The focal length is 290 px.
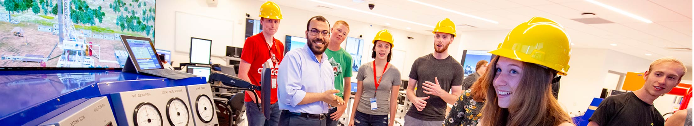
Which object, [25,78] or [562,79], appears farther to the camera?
[562,79]

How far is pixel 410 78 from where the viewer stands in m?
2.63

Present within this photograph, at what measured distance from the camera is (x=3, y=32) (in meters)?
0.91

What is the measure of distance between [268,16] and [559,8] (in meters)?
5.08

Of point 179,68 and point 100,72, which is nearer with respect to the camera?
point 100,72

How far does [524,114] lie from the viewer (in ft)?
3.08

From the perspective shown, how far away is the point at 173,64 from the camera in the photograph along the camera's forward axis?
6648mm

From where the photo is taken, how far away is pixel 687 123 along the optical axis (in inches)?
79.7

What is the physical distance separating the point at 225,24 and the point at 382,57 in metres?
5.59

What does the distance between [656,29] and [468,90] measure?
7257mm

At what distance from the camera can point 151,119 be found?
3.01ft

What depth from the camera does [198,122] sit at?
1.11 metres

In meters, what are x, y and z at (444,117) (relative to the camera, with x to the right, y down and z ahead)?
(0.82, 0.46, 2.50)

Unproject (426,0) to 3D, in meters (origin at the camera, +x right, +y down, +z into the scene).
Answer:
(1.50, -1.18, 5.57)

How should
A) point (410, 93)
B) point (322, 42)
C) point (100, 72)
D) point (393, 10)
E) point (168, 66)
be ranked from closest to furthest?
point (100, 72) → point (322, 42) → point (410, 93) → point (168, 66) → point (393, 10)

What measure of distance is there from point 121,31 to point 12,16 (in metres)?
0.38

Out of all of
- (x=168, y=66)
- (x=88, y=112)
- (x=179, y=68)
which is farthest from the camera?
(x=179, y=68)

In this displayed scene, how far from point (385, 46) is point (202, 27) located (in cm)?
557

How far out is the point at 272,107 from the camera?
2.05 m

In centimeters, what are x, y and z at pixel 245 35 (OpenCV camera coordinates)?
(-264, -70, 763)

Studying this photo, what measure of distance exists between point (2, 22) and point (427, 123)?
93.0 inches

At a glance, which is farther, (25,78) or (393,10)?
(393,10)

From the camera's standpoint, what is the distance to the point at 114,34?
4.15 ft
